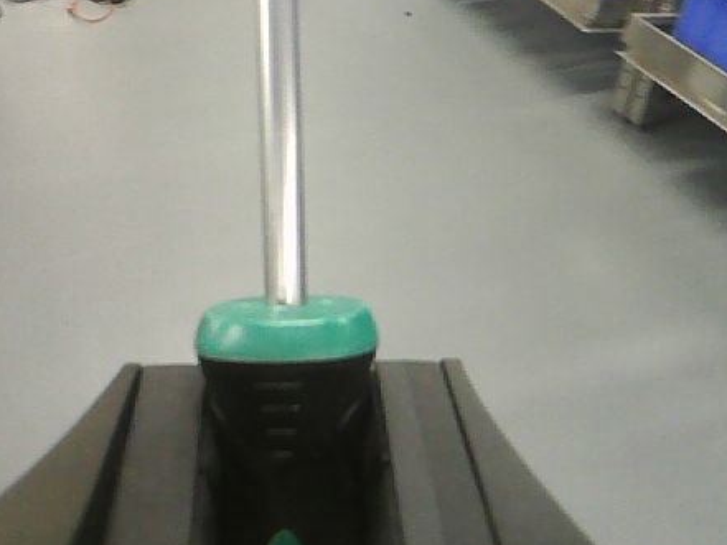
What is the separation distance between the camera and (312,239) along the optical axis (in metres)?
1.821

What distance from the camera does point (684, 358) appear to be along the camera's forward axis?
162.8cm

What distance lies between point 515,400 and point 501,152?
0.811 metres

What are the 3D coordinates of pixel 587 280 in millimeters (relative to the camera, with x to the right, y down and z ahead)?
(468, 14, 1772)

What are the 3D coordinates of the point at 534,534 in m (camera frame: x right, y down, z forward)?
(0.016, 0.024, 0.081)

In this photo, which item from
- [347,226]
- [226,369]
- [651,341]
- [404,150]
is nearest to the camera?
[226,369]

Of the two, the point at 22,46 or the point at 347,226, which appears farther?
the point at 22,46

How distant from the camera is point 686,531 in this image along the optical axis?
1.360 metres

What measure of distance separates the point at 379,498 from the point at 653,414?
5.049 feet

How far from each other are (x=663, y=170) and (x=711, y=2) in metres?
0.476

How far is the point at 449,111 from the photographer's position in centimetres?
226.4

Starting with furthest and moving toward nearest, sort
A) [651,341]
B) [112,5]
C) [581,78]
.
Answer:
[112,5]
[581,78]
[651,341]

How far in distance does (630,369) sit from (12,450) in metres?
1.123

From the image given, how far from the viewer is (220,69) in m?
2.395

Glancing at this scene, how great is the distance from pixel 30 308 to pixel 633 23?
1.472 meters

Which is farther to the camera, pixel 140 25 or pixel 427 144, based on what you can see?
pixel 140 25

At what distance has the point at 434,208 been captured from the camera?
1934 mm

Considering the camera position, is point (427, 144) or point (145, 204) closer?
point (145, 204)

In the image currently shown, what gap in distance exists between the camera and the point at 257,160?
2.021 metres

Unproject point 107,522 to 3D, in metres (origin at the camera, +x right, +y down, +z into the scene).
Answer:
(-0.026, 0.025, 0.082)

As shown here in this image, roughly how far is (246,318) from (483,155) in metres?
2.058

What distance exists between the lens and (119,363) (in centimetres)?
153.6

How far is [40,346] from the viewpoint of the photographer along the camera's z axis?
155.2cm
